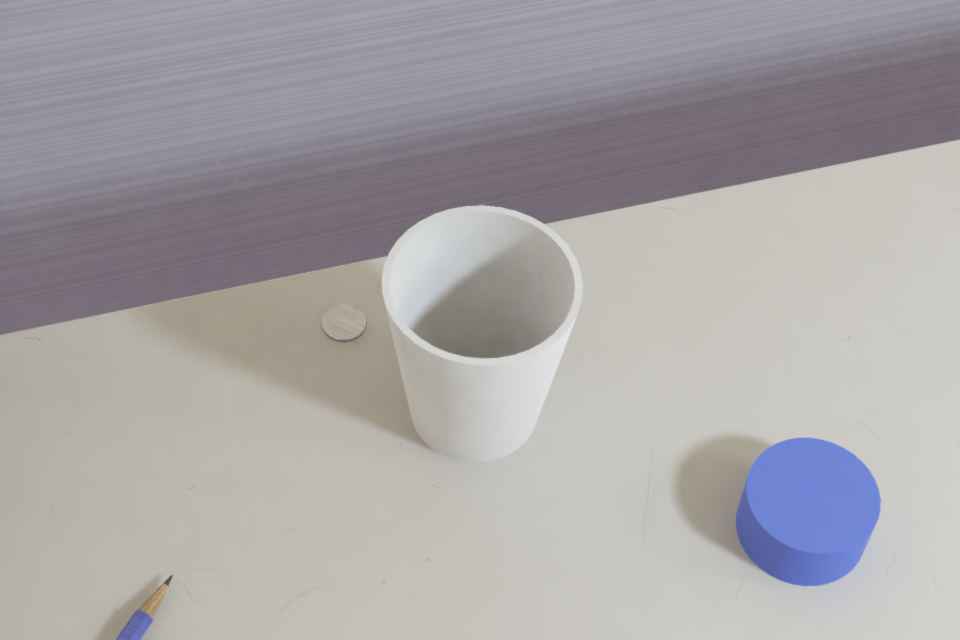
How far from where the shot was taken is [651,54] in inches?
48.35

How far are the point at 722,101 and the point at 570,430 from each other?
2.059 ft

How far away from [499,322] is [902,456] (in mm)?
178

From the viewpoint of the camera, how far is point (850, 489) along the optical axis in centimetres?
67.7

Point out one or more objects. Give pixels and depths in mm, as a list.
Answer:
- cup (482, 312): 717 mm
- coin (343, 323): 746 mm

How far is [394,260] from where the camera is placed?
0.660m

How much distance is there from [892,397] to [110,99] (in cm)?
58.7

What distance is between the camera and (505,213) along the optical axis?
67.6 centimetres

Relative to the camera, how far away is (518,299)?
27.73 inches

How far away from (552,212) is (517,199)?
0.127 ft

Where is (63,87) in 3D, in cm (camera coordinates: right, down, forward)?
(-26.4, -14.8, 109.2)

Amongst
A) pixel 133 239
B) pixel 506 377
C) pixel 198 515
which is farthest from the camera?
pixel 133 239

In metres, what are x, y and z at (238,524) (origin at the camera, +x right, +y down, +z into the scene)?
(-0.097, 0.082, 0.688)

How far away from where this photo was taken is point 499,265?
0.696 meters

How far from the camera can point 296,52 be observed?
1.126 m

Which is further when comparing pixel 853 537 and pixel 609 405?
pixel 609 405

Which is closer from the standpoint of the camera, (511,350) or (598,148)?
(511,350)

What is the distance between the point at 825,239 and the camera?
78.7cm
